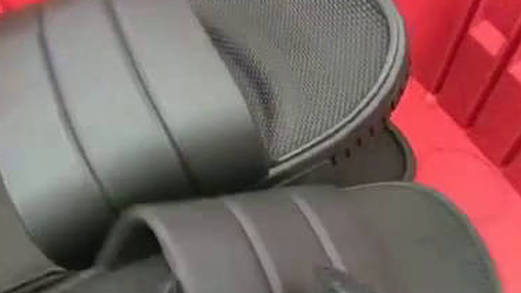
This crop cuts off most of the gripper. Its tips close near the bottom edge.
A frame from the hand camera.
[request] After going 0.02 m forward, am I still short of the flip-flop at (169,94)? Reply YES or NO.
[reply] YES
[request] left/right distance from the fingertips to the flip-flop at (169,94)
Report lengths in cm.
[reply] 2.1 left
